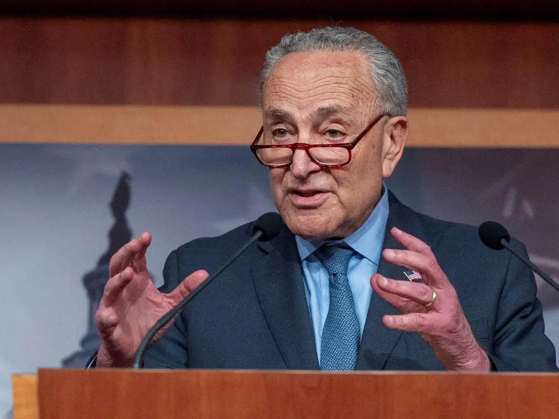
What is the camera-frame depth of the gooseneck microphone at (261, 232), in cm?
179.8
